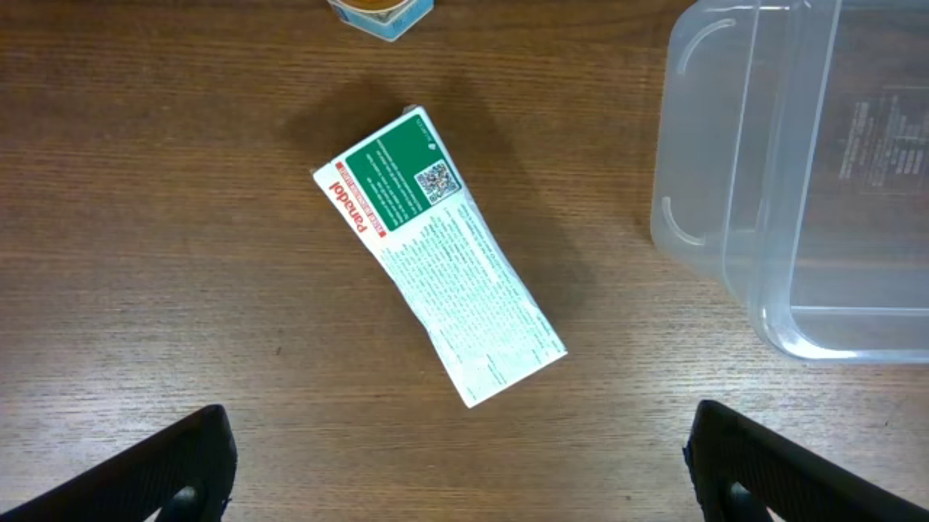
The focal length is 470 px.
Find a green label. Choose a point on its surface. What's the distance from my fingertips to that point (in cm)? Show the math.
Where the fingertips would meet: at (461, 429), depth ≈ 9.5 cm
Green label: at (401, 168), depth ≈ 18.5 cm
Ahead = object depth − fingertip depth = 18.5 − 9.5 = 9.0 cm
Right of the fingertips ≈ -2.4 cm
Down from the fingertips ≈ -7.1 cm
Distance = √(ahead² + right² + down²) = √(9.0² + (-2.4)² + (-7.1)²) = 11.7 cm
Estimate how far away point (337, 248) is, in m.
0.22
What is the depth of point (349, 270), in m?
0.22
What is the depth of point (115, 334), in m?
0.22
